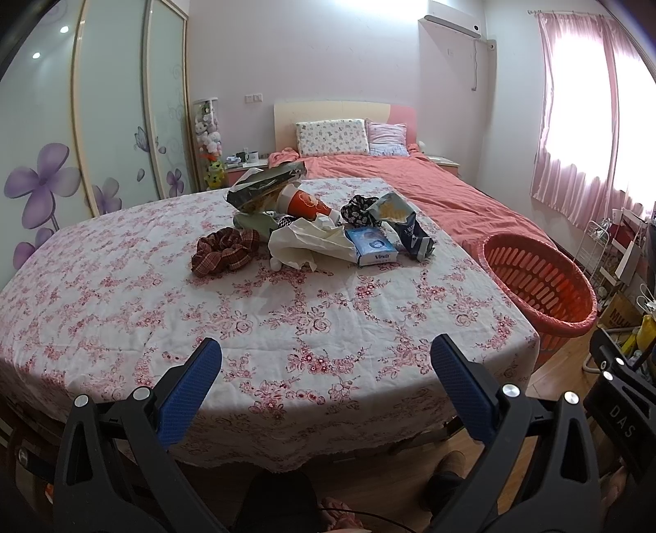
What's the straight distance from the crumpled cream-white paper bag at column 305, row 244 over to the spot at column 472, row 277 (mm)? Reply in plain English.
distance from the crumpled cream-white paper bag at column 305, row 244 to the spot at column 472, row 277 is roughly 228 millimeters
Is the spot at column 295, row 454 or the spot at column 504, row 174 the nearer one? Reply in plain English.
When the spot at column 295, row 454 and the spot at column 504, row 174 are compared by distance to the camera, the closer is the spot at column 295, row 454.
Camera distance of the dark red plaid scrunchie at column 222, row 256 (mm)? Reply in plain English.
Along the camera's viewing axis, the dark red plaid scrunchie at column 222, row 256 is 308 millimeters out.
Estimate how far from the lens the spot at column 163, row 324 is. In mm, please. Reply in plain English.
The depth of the spot at column 163, row 324 is 236 millimeters.
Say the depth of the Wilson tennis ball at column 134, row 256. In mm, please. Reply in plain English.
There isn't a Wilson tennis ball in this view.
